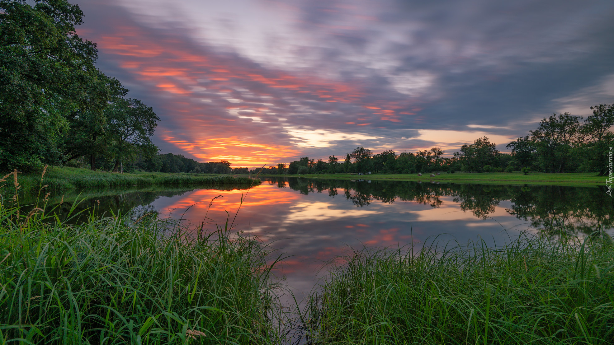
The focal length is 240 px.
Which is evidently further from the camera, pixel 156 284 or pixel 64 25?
pixel 64 25

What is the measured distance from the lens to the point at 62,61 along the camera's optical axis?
18938mm

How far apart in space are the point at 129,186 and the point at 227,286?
3601 centimetres

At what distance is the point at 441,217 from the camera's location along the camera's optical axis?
12781mm

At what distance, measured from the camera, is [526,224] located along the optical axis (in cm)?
1123

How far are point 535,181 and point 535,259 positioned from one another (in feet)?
171

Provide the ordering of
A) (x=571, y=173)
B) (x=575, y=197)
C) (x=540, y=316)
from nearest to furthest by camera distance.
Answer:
1. (x=540, y=316)
2. (x=575, y=197)
3. (x=571, y=173)

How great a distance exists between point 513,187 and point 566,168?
54979 mm

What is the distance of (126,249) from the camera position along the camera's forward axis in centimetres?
316

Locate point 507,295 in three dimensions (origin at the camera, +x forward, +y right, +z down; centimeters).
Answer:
(246, 209, 128)

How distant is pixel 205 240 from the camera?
3688 mm

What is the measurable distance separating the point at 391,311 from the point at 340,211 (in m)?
12.2

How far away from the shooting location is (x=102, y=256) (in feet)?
8.28

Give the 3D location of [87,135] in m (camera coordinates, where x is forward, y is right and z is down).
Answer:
(35.84, -33.32, -5.57)

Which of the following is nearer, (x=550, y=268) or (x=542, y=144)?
(x=550, y=268)

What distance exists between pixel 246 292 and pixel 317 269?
10.8 feet

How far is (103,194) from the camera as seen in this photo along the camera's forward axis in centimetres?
2039

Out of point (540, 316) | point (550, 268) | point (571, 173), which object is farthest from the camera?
point (571, 173)

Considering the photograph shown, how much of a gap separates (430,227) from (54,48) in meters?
30.0

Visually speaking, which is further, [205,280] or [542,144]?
[542,144]

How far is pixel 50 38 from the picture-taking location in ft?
59.7

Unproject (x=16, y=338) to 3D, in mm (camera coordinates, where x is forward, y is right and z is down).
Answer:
(1807, -2224, 1266)

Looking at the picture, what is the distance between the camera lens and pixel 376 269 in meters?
4.18
